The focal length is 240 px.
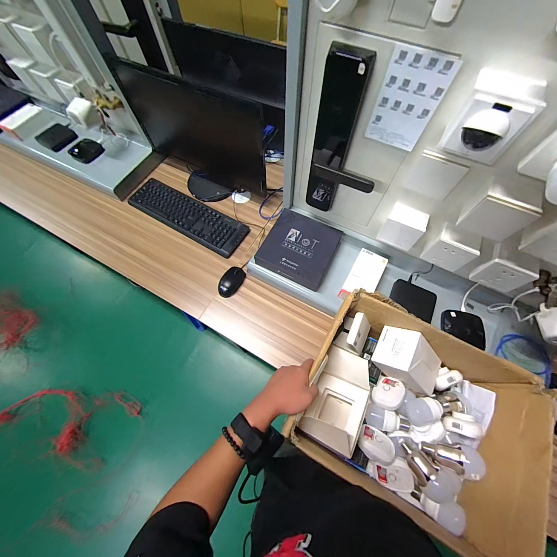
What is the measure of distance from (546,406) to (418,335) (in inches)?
8.80

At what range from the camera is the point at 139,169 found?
970 mm

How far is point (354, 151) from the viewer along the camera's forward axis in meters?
0.534

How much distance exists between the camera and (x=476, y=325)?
64.2 centimetres

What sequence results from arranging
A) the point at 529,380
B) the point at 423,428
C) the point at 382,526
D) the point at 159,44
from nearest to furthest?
1. the point at 382,526
2. the point at 529,380
3. the point at 423,428
4. the point at 159,44

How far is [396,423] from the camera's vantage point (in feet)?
1.721

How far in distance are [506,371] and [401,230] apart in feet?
1.164

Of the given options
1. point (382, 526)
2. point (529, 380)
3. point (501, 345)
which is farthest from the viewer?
point (501, 345)

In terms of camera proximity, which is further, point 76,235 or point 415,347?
point 76,235

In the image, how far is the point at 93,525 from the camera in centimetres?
115.7

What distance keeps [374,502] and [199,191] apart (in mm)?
1029

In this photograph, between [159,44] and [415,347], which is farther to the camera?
[159,44]

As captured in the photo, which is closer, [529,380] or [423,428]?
[529,380]

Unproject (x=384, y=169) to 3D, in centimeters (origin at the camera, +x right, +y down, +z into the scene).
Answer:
(24.0, -24.6, 54.0)

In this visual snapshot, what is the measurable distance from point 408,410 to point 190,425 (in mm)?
1374

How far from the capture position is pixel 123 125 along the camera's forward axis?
999 mm

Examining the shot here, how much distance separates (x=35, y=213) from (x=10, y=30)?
592 millimetres

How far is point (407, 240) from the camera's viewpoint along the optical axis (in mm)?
602

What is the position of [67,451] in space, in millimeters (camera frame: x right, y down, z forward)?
(-1095, 900, 1239)

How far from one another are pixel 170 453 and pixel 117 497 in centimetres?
29.5

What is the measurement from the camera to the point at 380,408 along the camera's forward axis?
54.3 cm

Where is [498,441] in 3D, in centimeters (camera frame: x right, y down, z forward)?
(43.5, 32.3, 47.2)

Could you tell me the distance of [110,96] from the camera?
84.4cm
